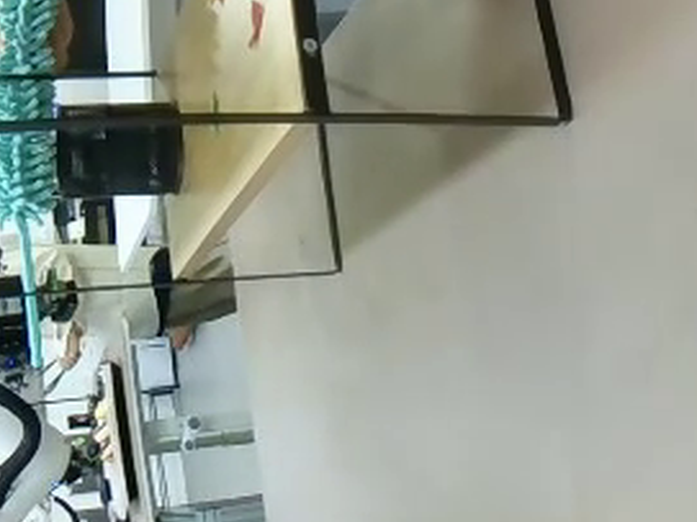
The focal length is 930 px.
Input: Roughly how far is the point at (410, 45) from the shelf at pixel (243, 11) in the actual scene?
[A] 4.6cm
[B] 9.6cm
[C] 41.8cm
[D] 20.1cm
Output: [D]
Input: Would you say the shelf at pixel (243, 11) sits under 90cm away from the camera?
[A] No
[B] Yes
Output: [B]
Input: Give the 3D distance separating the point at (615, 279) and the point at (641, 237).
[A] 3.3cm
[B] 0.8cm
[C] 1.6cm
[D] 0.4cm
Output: [A]
